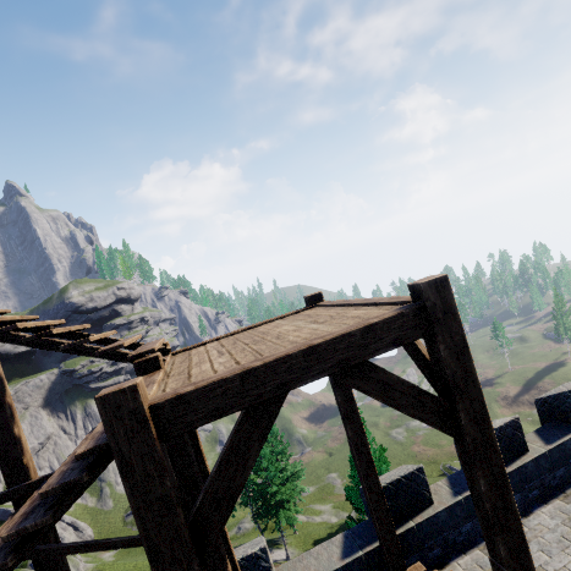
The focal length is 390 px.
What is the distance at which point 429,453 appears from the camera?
63.7 meters

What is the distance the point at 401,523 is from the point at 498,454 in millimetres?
6263

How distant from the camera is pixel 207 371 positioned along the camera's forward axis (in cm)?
412

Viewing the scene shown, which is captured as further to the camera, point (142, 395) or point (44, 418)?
point (44, 418)

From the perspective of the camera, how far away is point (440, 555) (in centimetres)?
869

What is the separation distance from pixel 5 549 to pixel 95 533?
74.5m

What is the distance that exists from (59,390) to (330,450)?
53.2 m

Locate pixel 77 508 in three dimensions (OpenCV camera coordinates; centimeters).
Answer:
(-3359, 3642, 6530)

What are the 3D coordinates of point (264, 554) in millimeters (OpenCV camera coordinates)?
(-412, 5595, 8083)

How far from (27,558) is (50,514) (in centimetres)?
213

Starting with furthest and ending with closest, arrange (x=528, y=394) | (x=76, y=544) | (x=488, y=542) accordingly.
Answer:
(x=528, y=394), (x=76, y=544), (x=488, y=542)

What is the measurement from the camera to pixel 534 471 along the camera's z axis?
9.41m

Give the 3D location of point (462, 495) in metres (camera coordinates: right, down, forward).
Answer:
(4.20, 5.00, 8.98)

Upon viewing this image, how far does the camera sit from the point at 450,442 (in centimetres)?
6520

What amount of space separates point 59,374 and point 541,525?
8415 centimetres

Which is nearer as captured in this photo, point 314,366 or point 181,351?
point 314,366

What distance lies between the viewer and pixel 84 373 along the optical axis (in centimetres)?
7651

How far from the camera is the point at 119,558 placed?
5430cm

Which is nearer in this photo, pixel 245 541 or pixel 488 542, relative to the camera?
pixel 488 542

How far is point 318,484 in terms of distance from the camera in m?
64.8

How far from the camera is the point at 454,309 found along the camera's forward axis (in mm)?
3772

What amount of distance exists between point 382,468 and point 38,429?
73.2 metres

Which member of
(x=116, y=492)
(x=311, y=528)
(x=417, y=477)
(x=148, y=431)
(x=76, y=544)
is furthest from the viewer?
(x=116, y=492)
